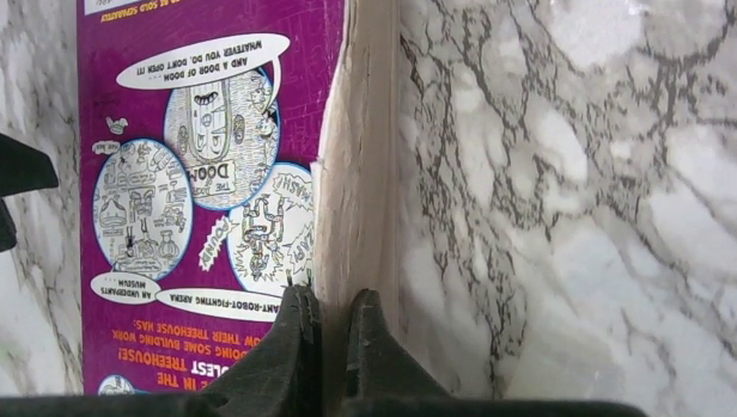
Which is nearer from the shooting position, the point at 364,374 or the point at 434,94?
the point at 364,374

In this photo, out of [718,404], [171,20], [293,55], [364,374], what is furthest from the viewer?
[171,20]

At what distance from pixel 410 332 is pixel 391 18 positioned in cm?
9.6

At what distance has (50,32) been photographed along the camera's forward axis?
25.5 cm

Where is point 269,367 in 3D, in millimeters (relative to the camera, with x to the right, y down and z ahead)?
(-17, 27, 87)

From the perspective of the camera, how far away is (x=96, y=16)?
0.634ft

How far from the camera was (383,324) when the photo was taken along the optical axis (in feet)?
0.360

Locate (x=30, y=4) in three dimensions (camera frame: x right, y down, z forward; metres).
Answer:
(-0.172, -0.104, 0.264)

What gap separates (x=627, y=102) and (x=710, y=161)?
24 mm

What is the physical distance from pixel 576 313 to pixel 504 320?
2.0 cm

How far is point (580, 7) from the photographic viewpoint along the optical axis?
0.455 ft

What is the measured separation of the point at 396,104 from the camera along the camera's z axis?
0.522 feet

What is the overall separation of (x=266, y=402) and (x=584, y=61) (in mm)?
118

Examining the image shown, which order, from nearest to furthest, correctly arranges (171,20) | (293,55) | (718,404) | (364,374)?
(364,374), (718,404), (293,55), (171,20)

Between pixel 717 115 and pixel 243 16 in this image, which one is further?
pixel 243 16

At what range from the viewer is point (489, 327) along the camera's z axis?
0.150 meters

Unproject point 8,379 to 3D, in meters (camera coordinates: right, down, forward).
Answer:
(-0.201, 0.096, 0.280)

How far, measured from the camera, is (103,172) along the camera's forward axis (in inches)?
7.56

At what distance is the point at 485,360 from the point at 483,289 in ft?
0.068

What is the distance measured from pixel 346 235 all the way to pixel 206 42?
81mm

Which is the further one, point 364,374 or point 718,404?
point 718,404

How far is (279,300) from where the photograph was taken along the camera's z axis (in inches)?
6.07

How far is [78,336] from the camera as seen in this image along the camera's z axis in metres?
0.248
